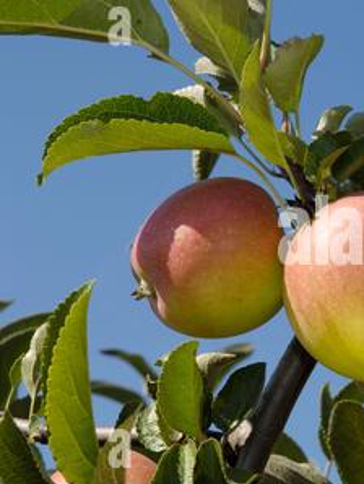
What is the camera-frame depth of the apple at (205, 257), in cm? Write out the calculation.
Opposite edges: (208, 178), (207, 338)
True size parallel to the image plane ≈ 6.6 cm
Size in pixels = √((208 - 207)² + (338 - 178)²) = 160 px
Focal length ≈ 2220 px
Depth = focal length · true size / size in pixels = 2220 · 6.6 / 160 = 91.6 cm
